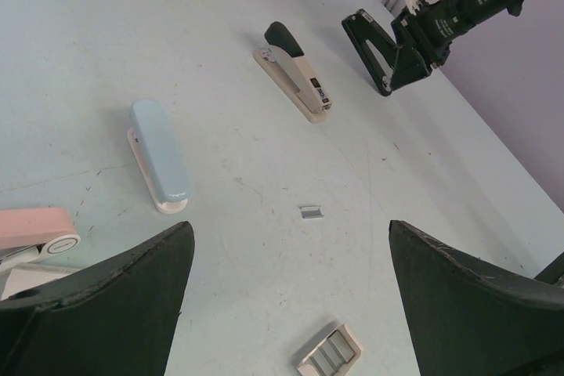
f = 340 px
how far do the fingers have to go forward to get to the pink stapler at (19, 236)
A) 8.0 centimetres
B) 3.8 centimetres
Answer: B) 3.8 centimetres
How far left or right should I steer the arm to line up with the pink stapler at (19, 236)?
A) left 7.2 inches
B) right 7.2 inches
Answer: A) left 7.2 inches
